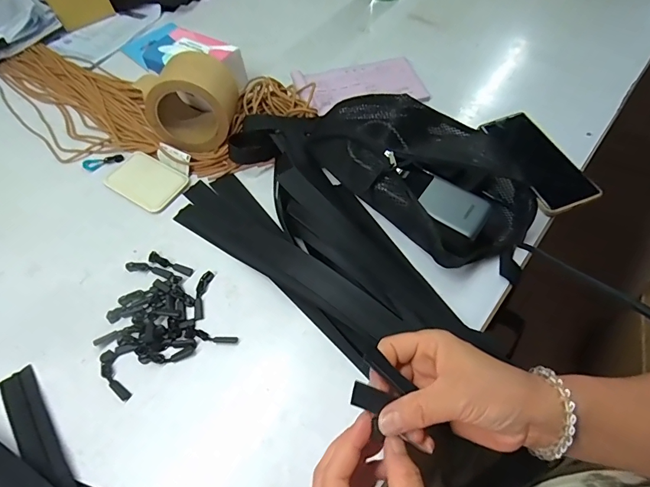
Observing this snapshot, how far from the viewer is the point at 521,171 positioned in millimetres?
491

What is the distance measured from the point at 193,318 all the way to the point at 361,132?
0.942 feet

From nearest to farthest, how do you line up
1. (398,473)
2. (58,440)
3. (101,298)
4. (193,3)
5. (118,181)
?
(398,473) < (58,440) < (101,298) < (118,181) < (193,3)

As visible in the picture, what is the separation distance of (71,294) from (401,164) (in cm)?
40.7

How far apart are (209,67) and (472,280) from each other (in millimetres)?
423

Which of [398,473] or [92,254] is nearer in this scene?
[398,473]

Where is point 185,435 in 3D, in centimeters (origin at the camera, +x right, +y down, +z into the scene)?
(-13.1, 18.0, 37.5)

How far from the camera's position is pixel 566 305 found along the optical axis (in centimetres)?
100.3

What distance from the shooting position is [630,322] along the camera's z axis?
962 mm

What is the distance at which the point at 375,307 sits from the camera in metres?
0.40

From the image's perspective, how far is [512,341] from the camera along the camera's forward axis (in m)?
0.51

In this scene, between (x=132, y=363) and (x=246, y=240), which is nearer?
(x=132, y=363)

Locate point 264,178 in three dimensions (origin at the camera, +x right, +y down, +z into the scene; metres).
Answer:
(-0.081, -0.086, 0.532)

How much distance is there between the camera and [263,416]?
0.38 metres

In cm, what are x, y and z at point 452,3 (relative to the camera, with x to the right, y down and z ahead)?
(34.7, -65.2, 108.4)

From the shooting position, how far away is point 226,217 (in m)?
0.49

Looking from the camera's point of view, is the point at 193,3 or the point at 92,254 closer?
the point at 92,254

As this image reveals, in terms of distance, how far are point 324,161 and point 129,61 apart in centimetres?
43.4

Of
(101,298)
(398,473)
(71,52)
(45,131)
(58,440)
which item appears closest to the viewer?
(398,473)

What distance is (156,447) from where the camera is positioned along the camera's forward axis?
1.212 feet

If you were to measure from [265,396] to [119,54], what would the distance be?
0.65 meters

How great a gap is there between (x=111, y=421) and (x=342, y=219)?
12.11 inches

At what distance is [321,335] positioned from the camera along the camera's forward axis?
418 mm
